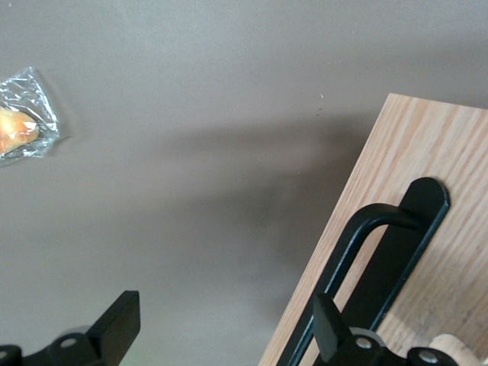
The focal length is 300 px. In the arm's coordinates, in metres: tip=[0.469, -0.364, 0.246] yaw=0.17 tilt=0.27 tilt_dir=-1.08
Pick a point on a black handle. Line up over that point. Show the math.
Black handle: at (381, 252)
Going straight down, the gripper lands at: (218, 152)
Offset right in the picture ≈ 0.093 m
Offset up in the picture ≈ 0.007 m (measured in the arm's xy plane; from this camera angle, the point appears below the landing spot)
Picture right, in the arm's axes = (cos(yaw), sin(yaw)) = (cos(0.17), sin(0.17)) = (0.986, 0.169)
Picture up, in the arm's axes = (-sin(yaw), cos(yaw)) = (-0.169, 0.986)
Move = offset right × picture right + offset up × picture up = 0.093 × (0.986, 0.169) + 0.007 × (-0.169, 0.986) = (0.091, 0.023) m
Goal = tip + move = (0.469, -0.364) + (0.091, 0.023) = (0.560, -0.341) m
Length of the move = √(0.091² + 0.023²) = 0.094 m
Lined up to begin with (within 0.02 m)? 0.094 ≥ 0.02, so no
